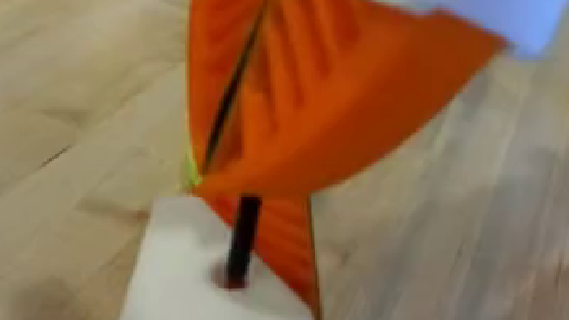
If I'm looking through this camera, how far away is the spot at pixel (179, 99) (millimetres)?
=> 482 millimetres
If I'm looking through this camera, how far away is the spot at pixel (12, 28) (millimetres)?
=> 542 millimetres
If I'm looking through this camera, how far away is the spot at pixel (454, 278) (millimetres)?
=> 367 millimetres
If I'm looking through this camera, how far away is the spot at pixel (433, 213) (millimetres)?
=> 408 millimetres
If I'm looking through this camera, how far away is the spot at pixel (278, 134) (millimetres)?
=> 117 millimetres
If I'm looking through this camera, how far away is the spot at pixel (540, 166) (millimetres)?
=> 459 millimetres
